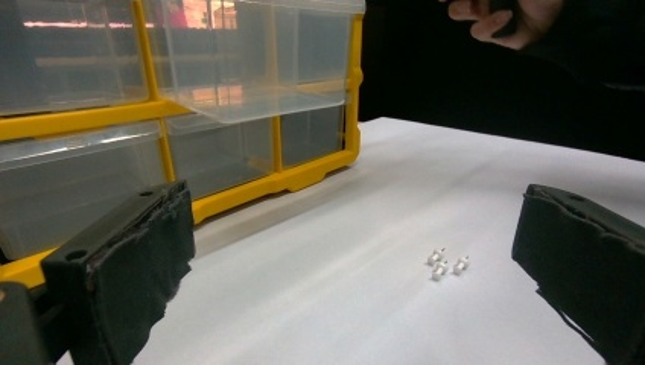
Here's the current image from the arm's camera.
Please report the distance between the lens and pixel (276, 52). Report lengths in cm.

About 30.6 centimetres from the camera.

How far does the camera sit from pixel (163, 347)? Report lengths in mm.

About 192 millimetres.

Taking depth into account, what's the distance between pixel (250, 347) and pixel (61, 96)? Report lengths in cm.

20.6 centimetres or so.

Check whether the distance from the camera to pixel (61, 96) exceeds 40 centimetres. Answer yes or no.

No

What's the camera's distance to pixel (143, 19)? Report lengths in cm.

Pixel (143, 19) sits about 24.0 centimetres away.

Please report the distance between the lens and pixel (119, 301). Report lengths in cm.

About 6.1 centimetres from the camera.

